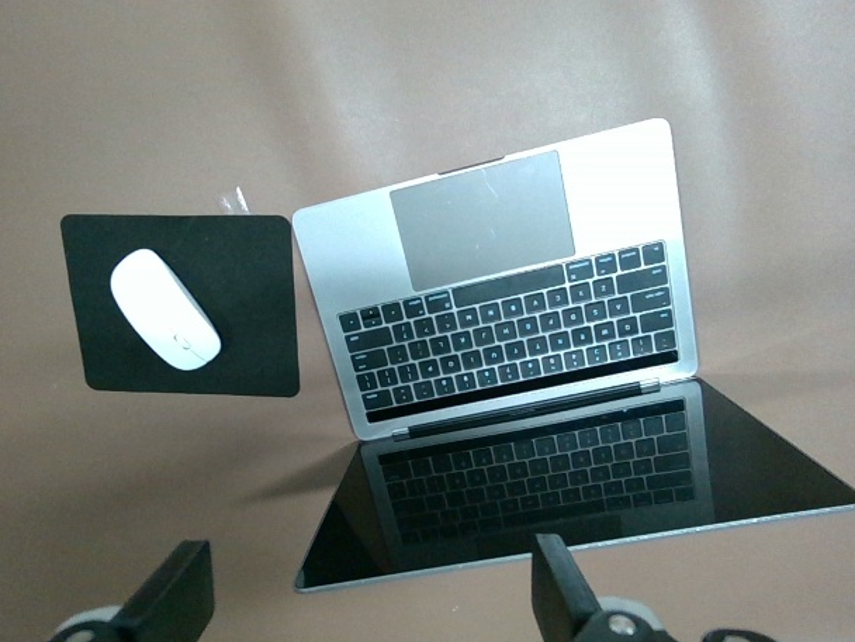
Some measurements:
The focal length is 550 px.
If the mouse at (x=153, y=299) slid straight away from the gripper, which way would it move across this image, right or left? Left
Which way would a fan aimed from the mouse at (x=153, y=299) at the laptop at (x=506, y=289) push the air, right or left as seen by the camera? Right
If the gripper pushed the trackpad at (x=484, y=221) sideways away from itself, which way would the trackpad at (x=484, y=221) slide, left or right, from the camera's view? Right
